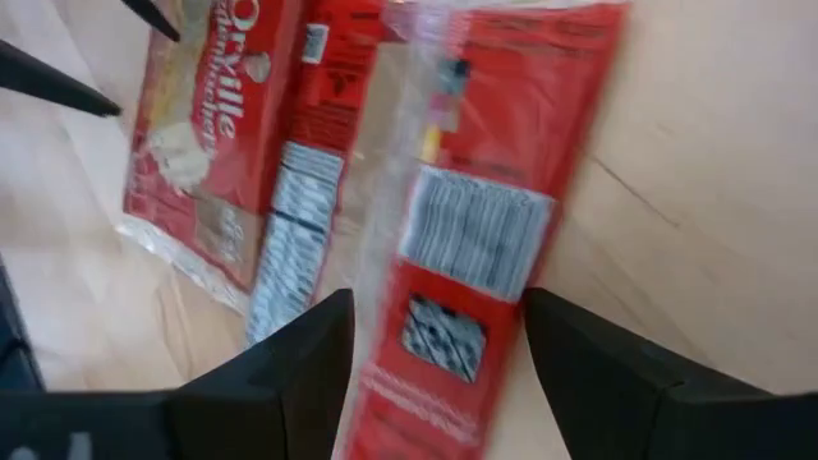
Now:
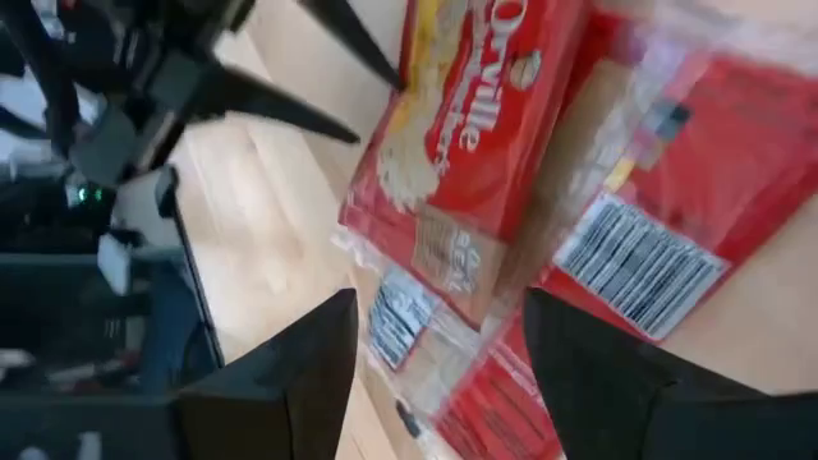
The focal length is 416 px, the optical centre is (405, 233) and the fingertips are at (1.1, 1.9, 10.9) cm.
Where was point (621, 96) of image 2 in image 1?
[408, 70]
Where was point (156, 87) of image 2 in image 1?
out of view
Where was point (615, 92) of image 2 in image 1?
[402, 69]
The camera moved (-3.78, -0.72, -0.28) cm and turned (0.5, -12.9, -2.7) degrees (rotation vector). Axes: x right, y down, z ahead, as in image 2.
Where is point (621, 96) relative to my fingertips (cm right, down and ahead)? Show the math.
In image 1: (408, 70)
Lens distortion: small
Without the rotation = (408, 70) rotated by (-0.5, 12.9, 2.7) degrees = (511, 72)
Parallax in x = 511 - 621 = -110 px
Pixels from centre = 511 - 405 = 106 px
Depth = (focal length · move right - pixels from centre · move ahead) / parallax = (416 · (-3.78) - 106 · (-0.28)) / (-110) = (-1572.48 - (-29.68)) / (-110) = -1542.8 / (-110) = 14.0 cm
Right of the camera ≈ 7.4 cm
Down from the camera ≈ -4.7 cm
Offset = (right, down, depth) - fingertips = (7.4, -4.7, 14.0) - (1.1, 1.9, 10.9) = (6.3, -6.6, 3.1) cm
Would closing now pinch that exact spot? no
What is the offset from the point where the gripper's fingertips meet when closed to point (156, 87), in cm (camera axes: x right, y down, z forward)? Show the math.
In image 1: out of view, so can't triangulate
Estimated depth ≈ 16.6 cm
Right of the camera ≈ -10.1 cm
Down from the camera ≈ -5.9 cm
Offset = (right, down, depth) - fingertips = (-10.1, -5.9, 16.6) - (1.1, 1.9, 10.9) = (-11.2, -7.8, 5.7) cm
Would closing now pinch that exact spot? no
